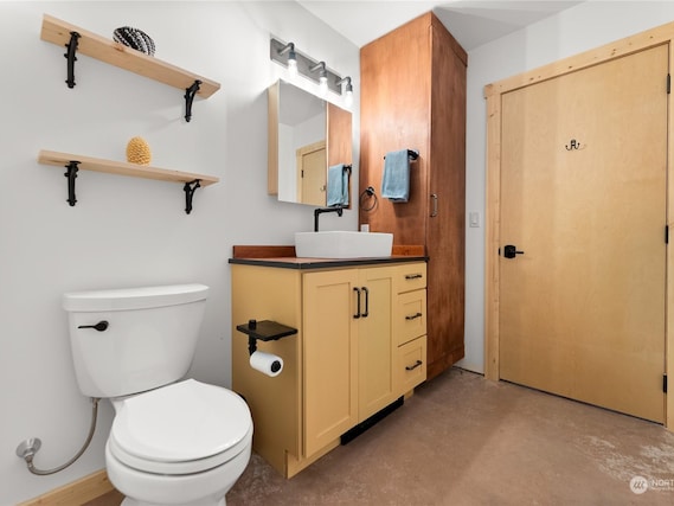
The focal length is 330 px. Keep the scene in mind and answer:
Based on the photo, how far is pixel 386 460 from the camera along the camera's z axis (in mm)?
1499

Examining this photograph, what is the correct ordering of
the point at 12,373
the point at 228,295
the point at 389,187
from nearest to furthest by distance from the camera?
the point at 12,373
the point at 228,295
the point at 389,187

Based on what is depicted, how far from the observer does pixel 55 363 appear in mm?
1215

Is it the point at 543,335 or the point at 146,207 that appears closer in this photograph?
the point at 146,207

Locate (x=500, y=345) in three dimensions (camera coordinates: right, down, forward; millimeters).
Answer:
(1165, 657, 2372)

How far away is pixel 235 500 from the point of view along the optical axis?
127 centimetres

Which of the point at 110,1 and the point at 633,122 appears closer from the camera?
the point at 110,1

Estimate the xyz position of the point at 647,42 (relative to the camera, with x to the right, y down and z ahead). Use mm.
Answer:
(1694, -1150, 1812)

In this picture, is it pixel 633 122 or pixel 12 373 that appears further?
pixel 633 122

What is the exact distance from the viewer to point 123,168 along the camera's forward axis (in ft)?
4.12

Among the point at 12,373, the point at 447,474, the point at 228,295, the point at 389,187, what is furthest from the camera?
the point at 389,187

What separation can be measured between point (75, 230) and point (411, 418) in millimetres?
1816

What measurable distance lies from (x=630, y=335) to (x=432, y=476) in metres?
1.44

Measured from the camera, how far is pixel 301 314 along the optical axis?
4.33 ft

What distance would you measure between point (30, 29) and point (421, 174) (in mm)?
1899

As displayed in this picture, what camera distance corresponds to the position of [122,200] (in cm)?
135

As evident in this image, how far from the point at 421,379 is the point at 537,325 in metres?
0.90

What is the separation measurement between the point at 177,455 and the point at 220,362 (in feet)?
2.66

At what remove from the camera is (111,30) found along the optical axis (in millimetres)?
1331

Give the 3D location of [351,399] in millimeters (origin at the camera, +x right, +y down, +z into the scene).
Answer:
(67, 675, 1537)

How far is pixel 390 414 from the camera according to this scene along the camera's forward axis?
191 centimetres

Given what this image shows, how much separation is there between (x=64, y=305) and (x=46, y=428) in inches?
18.3

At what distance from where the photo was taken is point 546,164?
217 centimetres
